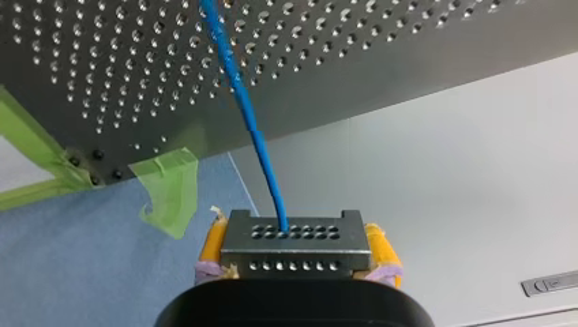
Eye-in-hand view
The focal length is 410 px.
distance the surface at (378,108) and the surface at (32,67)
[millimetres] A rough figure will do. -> The distance separating the surface at (378,108) and the surface at (32,67) is roughly 303 millimeters.
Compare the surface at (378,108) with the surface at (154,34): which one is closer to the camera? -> Between the surface at (378,108) and the surface at (154,34), the one closer to the camera is the surface at (154,34).
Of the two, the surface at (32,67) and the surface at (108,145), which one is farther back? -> Of the surface at (32,67) and the surface at (108,145), the more remote from the camera is the surface at (108,145).
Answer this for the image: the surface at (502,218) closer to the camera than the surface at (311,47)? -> No.
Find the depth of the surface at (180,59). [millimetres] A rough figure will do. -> The distance from the camera to the surface at (180,59) is 344 millimeters.
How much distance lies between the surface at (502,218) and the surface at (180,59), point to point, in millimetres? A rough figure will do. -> The Euclidean distance from the surface at (502,218) to the surface at (180,59) measures 419 millimeters.
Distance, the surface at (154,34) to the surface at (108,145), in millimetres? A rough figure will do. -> The distance separating the surface at (154,34) and the surface at (108,145) is roughly 137 millimeters.
